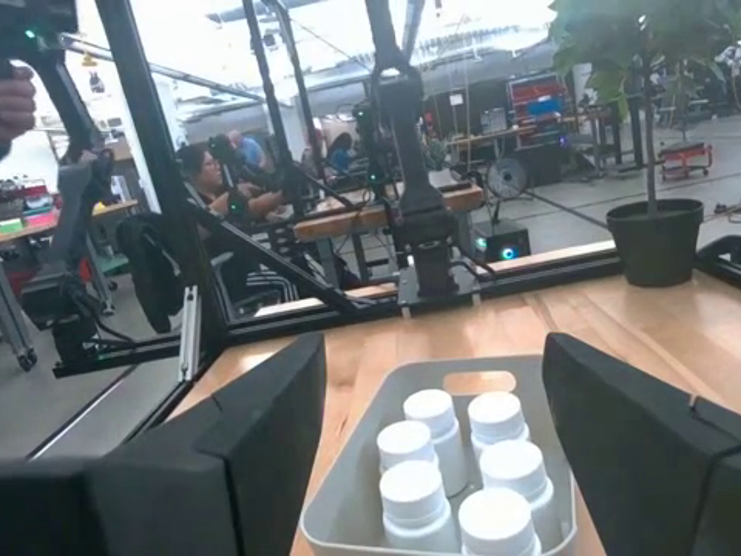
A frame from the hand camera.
For the tool tip to get to the bottles at [459, 462], move it 3.6 centimetres to the right, 20.2 centimetres down and 20.3 centimetres forward.
